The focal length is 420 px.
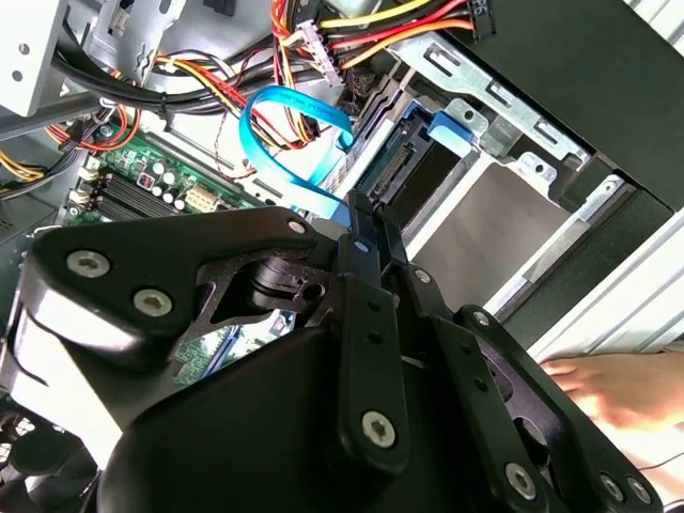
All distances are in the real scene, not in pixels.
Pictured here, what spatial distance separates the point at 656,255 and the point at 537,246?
26.2cm

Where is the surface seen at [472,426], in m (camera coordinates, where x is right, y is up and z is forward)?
(0.023, -0.030, 0.074)

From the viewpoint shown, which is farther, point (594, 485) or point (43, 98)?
point (43, 98)

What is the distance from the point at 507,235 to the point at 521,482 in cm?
17.1

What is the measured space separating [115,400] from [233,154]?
10.51 inches

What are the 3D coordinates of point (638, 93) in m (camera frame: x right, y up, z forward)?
(0.096, 0.052, 0.135)

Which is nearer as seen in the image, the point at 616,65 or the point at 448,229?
the point at 616,65

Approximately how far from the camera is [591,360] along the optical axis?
395mm

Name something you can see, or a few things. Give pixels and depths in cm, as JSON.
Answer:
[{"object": "disk", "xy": [412, 172], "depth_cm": 16.9}]

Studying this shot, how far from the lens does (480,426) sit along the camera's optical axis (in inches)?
2.90

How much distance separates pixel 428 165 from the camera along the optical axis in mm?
167

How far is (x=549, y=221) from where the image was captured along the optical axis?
0.178 meters

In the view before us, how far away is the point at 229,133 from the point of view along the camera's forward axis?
30.5 cm

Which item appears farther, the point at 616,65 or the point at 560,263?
the point at 560,263

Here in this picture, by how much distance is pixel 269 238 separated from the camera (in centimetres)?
10.0

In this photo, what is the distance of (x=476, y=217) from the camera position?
10.78 inches

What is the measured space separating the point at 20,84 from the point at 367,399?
16.2 cm

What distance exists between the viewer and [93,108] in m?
0.261
